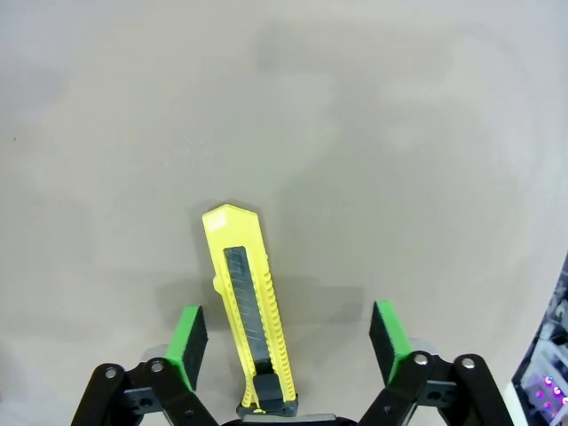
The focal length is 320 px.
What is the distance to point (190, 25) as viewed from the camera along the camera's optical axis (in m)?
0.108

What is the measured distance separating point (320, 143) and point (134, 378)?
11.5 cm

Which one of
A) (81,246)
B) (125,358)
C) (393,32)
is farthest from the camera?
(125,358)

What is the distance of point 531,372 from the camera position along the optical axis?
146.8cm

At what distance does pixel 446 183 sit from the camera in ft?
0.454

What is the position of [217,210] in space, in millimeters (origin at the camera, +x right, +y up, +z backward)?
(-27, 4, -129)

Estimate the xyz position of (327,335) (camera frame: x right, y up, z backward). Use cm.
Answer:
(2.3, -6.2, -16.4)

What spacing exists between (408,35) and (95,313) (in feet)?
0.687

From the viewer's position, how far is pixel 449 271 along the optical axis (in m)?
0.156

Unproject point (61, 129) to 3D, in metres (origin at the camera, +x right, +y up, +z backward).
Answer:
(-0.102, 0.042, -0.117)

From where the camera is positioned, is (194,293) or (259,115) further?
(194,293)

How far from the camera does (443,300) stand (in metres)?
0.162

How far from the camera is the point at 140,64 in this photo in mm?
112

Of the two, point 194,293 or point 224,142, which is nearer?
point 224,142

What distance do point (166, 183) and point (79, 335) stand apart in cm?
11.7

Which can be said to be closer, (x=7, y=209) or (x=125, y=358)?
(x=7, y=209)

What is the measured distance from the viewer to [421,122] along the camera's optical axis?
128mm

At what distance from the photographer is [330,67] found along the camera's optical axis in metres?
0.118

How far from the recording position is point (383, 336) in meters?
0.124

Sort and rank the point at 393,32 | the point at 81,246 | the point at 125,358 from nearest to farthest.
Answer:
the point at 393,32, the point at 81,246, the point at 125,358

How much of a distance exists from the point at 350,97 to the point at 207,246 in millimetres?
90

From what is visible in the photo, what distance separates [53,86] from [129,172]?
2.27 inches

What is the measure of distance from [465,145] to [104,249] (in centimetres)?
18.1
